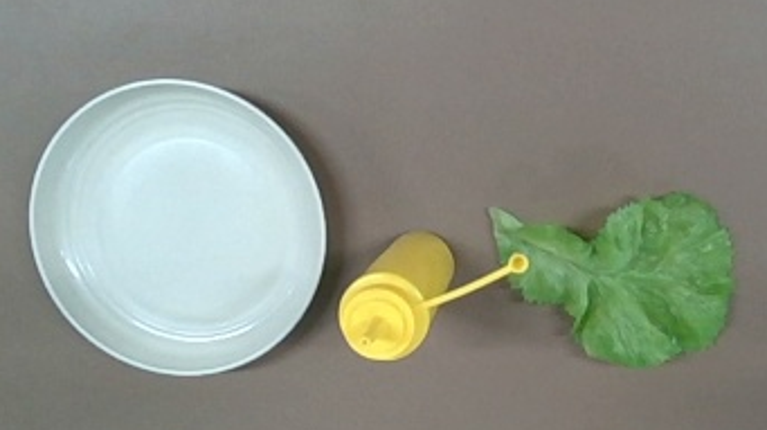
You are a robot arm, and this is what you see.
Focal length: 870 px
Looking at this image, is the cream-white plate at (x=178, y=224) narrow enough for a gripper whose fingers open to 17 inches? Reply YES or NO.
Answer:
YES
in this photo, which way does the leaf have to slide to end up at the cream-white plate at (x=178, y=224): right or left?
Answer:
Left
